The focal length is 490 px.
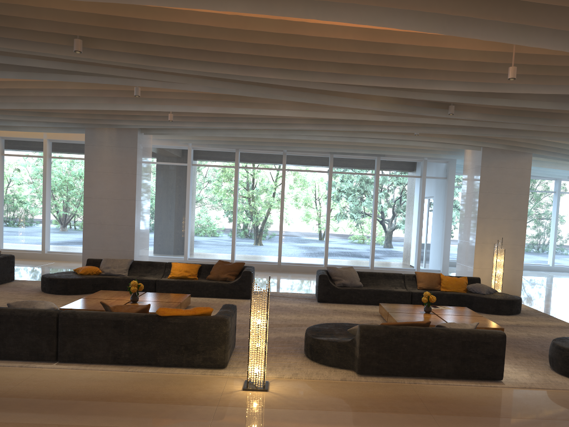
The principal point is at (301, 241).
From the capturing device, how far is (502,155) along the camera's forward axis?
12038mm

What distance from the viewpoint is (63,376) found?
5107 millimetres

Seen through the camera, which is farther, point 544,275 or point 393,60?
point 544,275

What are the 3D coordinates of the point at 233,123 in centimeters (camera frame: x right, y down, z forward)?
(-144, -248, 1034)

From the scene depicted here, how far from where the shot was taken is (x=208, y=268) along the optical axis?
34.3 feet

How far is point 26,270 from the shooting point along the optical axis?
12228 millimetres

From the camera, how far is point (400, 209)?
14.7 metres

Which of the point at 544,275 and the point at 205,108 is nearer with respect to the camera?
the point at 205,108

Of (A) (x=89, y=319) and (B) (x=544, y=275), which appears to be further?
(B) (x=544, y=275)

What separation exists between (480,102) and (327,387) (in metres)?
4.66

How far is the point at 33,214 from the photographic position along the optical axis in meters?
14.5

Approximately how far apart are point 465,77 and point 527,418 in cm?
410

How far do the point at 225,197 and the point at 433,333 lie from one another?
1009cm

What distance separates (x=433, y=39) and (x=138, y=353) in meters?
4.93

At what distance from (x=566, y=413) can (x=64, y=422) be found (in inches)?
182

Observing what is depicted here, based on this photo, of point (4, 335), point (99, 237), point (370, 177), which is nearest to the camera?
point (4, 335)

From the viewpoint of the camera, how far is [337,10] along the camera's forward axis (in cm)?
430

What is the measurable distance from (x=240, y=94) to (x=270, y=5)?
10.5ft

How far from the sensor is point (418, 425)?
4.36 metres

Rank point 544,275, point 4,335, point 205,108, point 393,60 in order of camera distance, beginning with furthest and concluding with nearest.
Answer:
point 544,275 > point 205,108 > point 393,60 > point 4,335

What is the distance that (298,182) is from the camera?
48.0 feet

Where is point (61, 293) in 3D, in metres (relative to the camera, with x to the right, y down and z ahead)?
(-4.51, 0.96, 9.27)

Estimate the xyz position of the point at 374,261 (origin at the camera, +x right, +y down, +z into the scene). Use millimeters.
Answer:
(2204, 590, 14833)
